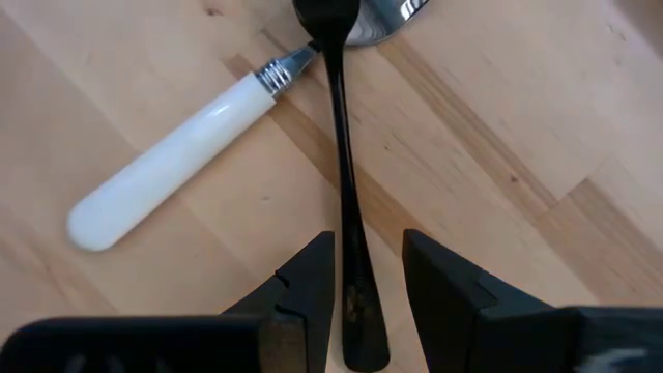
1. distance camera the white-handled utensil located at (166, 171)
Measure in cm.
12.0 centimetres
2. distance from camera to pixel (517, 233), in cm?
12.5 centimetres
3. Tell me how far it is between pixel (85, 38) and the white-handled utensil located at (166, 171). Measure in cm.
5.6 centimetres
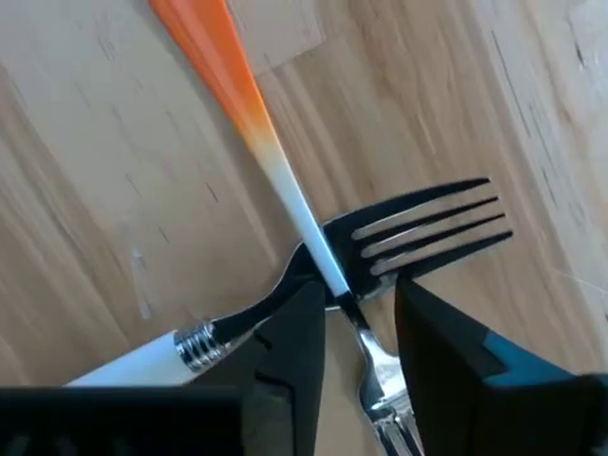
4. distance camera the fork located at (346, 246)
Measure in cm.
11.3 centimetres
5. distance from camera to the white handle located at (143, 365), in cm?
10.9 centimetres
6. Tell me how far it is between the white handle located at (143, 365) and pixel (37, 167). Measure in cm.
5.7 centimetres
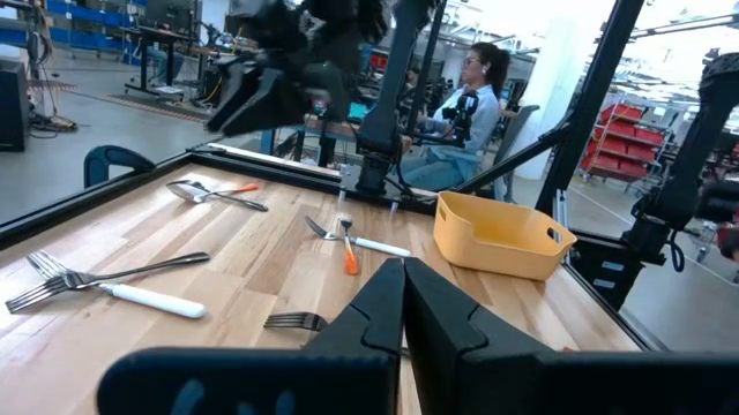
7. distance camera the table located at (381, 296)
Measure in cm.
7.7 centimetres
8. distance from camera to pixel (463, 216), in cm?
67.0 centimetres
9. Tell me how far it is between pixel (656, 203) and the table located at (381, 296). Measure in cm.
89.4 centimetres
